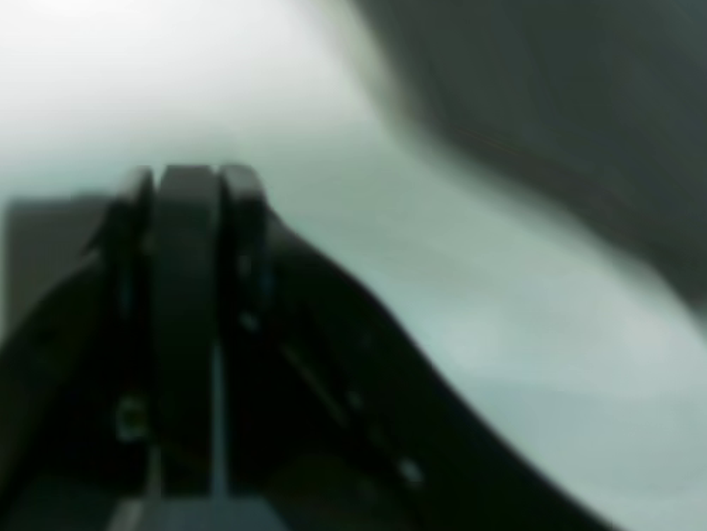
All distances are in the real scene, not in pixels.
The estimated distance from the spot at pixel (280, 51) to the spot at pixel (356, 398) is 2.1 inches.
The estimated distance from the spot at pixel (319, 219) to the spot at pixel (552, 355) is 1.4 inches.
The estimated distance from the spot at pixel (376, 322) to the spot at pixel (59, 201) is 2.2 inches.
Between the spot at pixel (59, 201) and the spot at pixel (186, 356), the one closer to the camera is the spot at pixel (186, 356).
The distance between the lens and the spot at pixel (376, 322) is 3.4 inches.
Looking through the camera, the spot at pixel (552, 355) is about 4.1 inches away.
